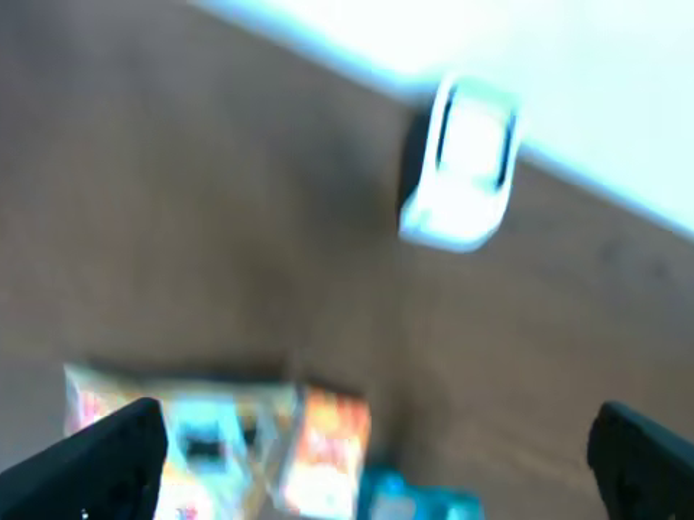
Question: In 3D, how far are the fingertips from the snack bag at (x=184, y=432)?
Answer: Around 22.2 cm

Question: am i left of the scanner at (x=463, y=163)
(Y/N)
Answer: Y

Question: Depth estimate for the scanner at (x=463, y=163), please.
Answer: Around 41.0 cm

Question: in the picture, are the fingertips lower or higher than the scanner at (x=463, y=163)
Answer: Lower

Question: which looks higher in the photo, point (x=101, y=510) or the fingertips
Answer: The fingertips

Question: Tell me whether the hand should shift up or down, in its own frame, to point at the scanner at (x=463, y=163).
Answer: Down

